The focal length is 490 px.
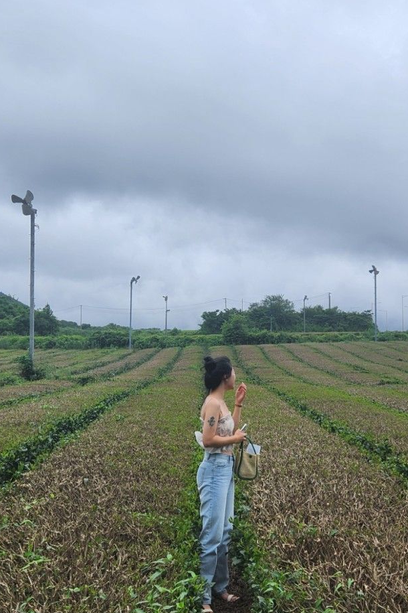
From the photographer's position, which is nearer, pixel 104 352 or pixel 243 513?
pixel 243 513

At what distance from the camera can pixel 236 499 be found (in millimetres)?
7533

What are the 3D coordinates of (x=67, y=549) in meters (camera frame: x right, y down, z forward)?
(-1.31, 2.33, 4.81)

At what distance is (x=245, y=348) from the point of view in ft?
214

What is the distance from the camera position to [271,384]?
96.4 feet

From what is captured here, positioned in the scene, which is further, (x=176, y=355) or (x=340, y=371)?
(x=176, y=355)

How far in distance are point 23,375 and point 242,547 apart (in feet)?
91.6

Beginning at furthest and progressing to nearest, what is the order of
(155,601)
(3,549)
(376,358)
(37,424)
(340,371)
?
(376,358)
(340,371)
(37,424)
(3,549)
(155,601)

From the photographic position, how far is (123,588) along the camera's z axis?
4121mm

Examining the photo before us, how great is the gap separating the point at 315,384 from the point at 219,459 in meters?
25.6

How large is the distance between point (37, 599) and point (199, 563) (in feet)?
5.93

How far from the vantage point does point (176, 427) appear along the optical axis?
1289 centimetres

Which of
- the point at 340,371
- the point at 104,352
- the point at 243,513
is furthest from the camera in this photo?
the point at 104,352

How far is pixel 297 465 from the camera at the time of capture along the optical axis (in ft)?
27.7

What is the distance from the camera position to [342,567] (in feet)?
14.7

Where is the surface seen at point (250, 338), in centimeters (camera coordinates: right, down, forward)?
(709, 499, 7486)

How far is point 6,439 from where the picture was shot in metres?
10.5

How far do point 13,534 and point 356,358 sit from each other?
49881 millimetres

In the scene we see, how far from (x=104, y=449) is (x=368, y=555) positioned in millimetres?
6229

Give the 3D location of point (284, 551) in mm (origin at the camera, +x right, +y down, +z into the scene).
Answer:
(815, 2471, 5001)

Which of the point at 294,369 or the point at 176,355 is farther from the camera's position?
the point at 176,355

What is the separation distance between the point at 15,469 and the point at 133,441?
235 centimetres

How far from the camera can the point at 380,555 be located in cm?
466
